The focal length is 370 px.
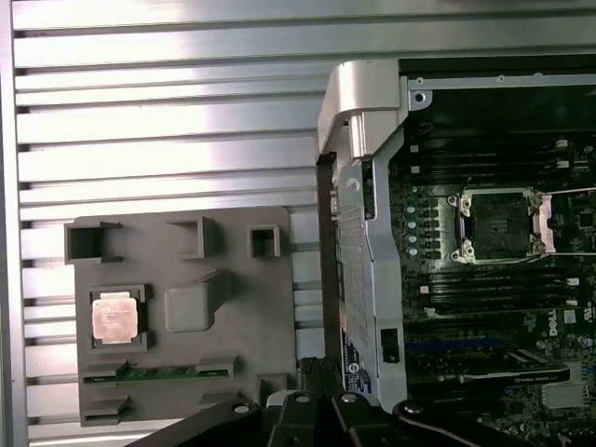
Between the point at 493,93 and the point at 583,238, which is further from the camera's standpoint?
the point at 583,238

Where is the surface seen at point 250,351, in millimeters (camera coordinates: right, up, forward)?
(-46, -124, 372)

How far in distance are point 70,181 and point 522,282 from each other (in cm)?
47.3

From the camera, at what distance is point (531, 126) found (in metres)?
0.35

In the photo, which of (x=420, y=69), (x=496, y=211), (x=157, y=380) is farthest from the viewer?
(x=496, y=211)

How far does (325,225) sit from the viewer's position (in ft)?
1.20

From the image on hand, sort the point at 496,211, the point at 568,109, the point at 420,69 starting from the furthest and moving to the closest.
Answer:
the point at 496,211 > the point at 568,109 > the point at 420,69

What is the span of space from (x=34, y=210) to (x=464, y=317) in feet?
1.47

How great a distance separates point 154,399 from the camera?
0.37 metres

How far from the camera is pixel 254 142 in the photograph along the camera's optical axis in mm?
383

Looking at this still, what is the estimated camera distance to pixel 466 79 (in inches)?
8.58

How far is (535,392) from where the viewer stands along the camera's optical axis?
0.36 metres

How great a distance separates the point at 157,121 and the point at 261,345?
10.01 inches

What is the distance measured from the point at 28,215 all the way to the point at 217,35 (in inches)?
10.66

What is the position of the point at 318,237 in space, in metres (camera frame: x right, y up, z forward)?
(0.023, -0.010, 0.382)

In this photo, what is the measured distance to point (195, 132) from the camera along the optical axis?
0.38m

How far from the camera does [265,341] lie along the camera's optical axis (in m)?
0.37

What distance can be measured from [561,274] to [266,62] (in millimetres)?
370

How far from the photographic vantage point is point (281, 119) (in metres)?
0.38

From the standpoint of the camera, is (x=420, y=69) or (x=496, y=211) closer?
(x=420, y=69)

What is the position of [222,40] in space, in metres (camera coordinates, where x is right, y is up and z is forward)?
(-0.078, 0.198, 0.385)

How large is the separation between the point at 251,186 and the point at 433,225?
18.7 centimetres

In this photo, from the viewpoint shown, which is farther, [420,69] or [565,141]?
[565,141]
